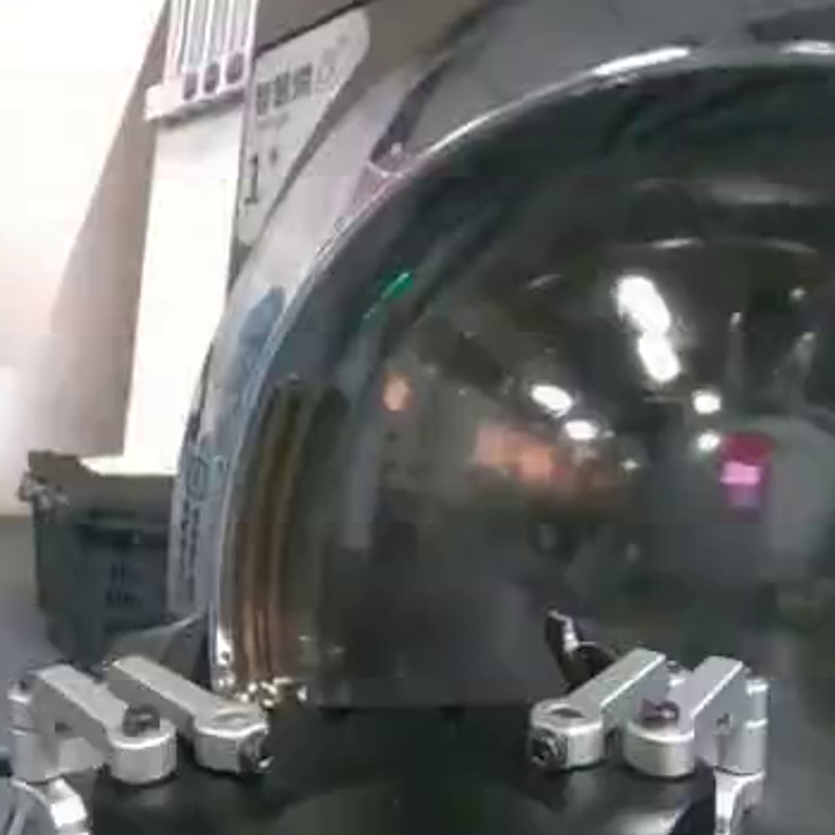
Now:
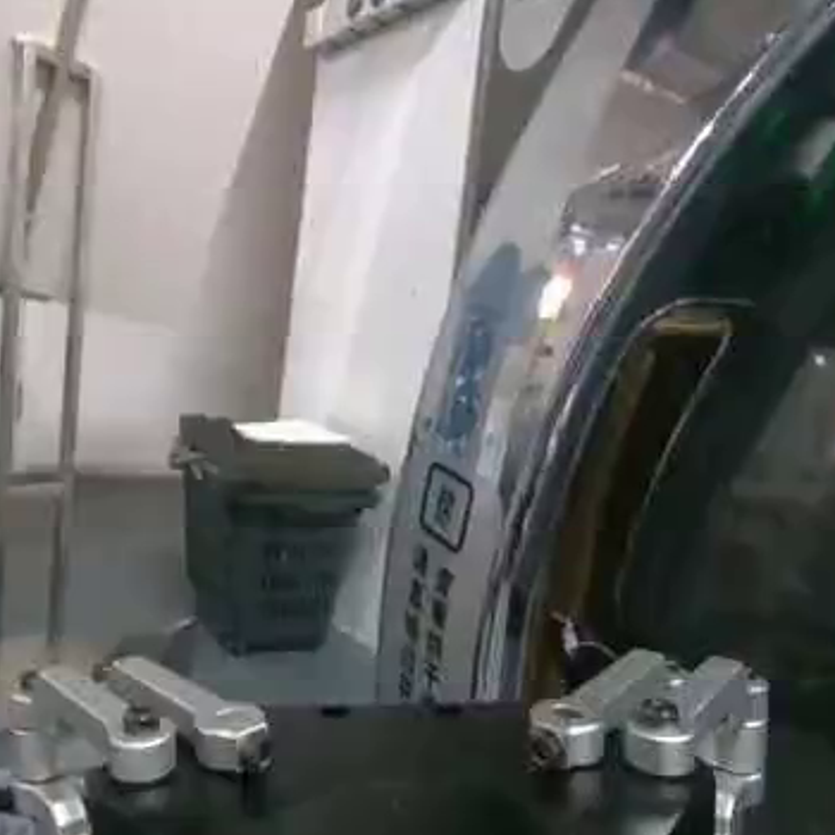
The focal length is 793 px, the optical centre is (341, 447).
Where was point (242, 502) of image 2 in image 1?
[90, 527]
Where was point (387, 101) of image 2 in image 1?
[220, 170]
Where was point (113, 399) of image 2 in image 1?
out of view
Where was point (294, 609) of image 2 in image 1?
[141, 624]
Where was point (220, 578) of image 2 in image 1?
[71, 599]
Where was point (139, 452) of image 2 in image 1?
out of view
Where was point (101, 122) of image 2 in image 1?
out of view
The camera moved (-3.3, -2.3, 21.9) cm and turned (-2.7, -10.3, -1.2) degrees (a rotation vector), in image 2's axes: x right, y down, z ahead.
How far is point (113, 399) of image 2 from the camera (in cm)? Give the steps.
In image 1: out of view, so can't triangulate
Estimated depth ≈ 296.5 cm
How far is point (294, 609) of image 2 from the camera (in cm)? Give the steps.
In image 1: (141, 624)
Lens distortion: small
Corrected for the turn = (141, 624) rotated by (2.7, 10.3, 1.2) degrees = (286, 578)
Parallax in y = 578 - 609 = -31 px
Pixels from centre = 578 - 447 = 131 px
Depth = (focal length · move down - pixels from centre · move ahead) / parallax = (793 · (-2.3) - 131 · 21.9) / (-31) = (-1823.9 - 2868.9) / (-31) = -4692.8 / (-31) = 151.4 cm
